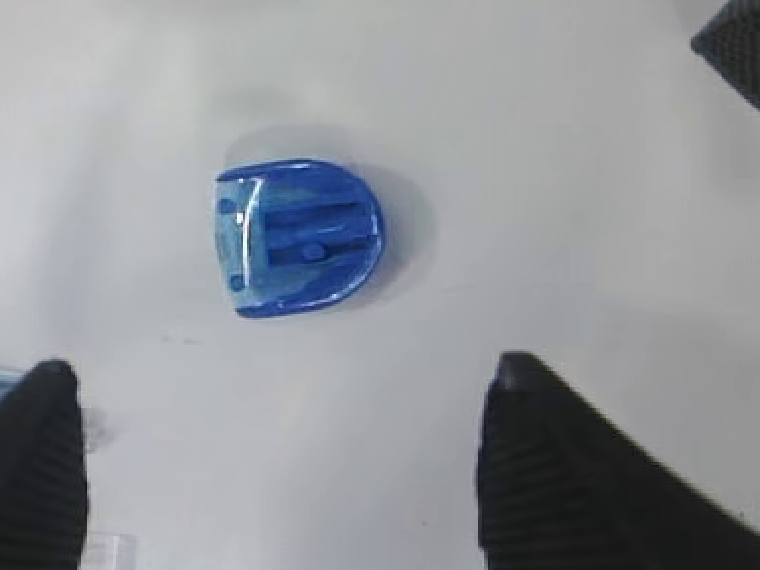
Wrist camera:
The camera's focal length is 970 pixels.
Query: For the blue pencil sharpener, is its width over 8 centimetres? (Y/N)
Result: N
